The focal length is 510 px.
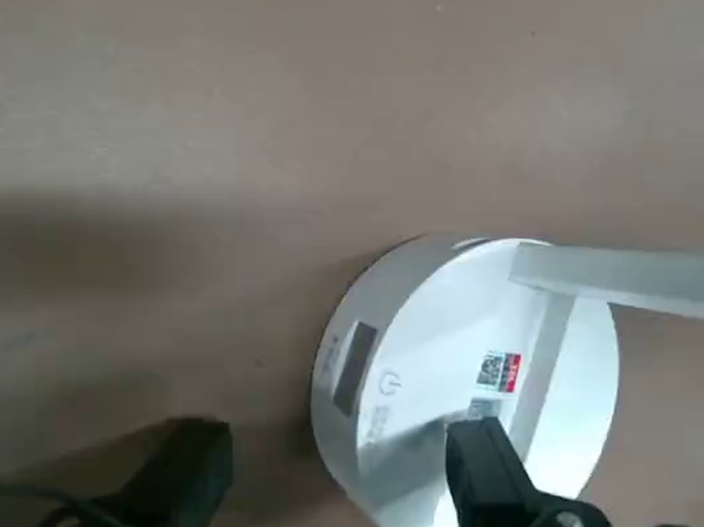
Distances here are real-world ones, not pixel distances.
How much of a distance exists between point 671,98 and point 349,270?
198mm

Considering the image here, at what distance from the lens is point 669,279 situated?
0.387 feet

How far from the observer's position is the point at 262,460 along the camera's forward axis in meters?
0.174

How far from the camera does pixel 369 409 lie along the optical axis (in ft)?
0.483

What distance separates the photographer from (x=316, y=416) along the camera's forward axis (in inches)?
6.85

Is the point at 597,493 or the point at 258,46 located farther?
the point at 597,493

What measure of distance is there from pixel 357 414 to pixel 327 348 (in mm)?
32

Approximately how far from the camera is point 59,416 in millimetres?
146

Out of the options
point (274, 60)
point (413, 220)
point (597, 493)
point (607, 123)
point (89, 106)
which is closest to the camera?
point (89, 106)

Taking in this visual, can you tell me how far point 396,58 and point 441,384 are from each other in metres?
0.114

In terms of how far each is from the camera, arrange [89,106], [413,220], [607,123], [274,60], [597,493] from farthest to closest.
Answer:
[597,493] > [607,123] > [413,220] > [274,60] > [89,106]

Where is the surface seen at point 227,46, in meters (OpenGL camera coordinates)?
(-0.038, 0.066, -0.156)

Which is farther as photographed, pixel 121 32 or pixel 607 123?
pixel 607 123

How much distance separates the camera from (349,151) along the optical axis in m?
0.176

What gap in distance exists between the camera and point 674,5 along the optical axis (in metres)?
0.244

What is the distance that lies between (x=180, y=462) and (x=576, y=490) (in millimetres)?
152

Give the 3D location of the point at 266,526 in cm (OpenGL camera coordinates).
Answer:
(-3.0, -9.2, -17.7)

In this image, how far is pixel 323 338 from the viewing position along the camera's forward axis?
17.8 centimetres

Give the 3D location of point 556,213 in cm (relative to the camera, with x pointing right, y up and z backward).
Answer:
(9.1, 2.3, -22.2)

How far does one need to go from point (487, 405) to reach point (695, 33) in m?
0.225

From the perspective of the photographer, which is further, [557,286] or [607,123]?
[607,123]

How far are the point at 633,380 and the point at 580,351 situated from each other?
0.102 meters

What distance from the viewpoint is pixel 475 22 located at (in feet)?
0.636
